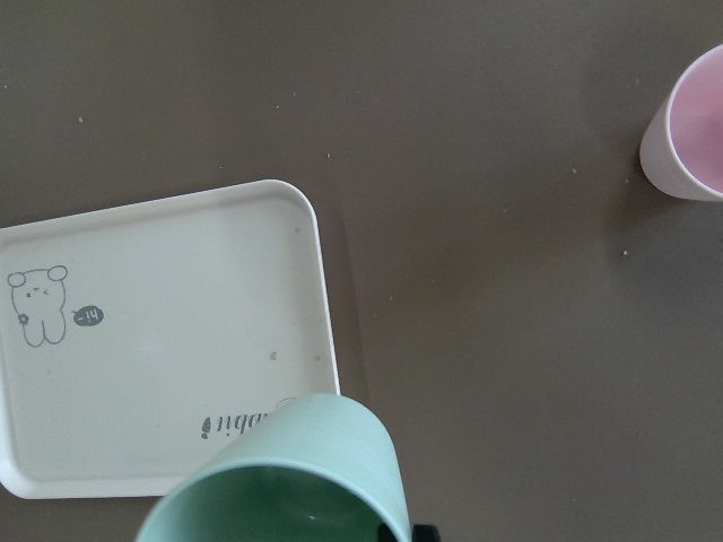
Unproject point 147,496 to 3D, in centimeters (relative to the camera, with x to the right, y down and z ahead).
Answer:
(-17.0, 18.0, 41.2)

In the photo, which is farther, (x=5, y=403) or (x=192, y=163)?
(x=5, y=403)

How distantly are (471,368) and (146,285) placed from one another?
25.3cm

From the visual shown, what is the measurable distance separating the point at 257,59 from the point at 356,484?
32.6cm

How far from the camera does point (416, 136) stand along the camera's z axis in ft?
1.168

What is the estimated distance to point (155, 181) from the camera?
0.403 metres

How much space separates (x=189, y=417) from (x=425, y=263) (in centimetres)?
21.5

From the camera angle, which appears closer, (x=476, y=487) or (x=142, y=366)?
(x=476, y=487)

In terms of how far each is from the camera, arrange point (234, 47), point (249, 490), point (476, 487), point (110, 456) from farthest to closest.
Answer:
point (110, 456), point (234, 47), point (476, 487), point (249, 490)

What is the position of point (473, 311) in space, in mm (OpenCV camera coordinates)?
(74, 28, 351)

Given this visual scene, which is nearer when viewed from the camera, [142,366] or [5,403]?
[142,366]

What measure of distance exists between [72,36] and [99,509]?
0.382 metres

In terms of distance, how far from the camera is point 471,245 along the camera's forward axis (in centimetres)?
35.0

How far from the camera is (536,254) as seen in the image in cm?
34.0

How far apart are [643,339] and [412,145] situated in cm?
19.4

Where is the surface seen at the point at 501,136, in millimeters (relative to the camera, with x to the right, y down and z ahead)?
(91, -88, 343)

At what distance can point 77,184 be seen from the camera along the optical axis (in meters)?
0.419

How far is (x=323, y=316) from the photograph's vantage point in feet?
1.227

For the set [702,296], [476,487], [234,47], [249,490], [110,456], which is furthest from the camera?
[110,456]

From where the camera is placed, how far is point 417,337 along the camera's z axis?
36.0 cm

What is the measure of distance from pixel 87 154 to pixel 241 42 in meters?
0.154

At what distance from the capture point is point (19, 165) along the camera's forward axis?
0.431 meters

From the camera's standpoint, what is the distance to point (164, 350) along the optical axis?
40.3 cm
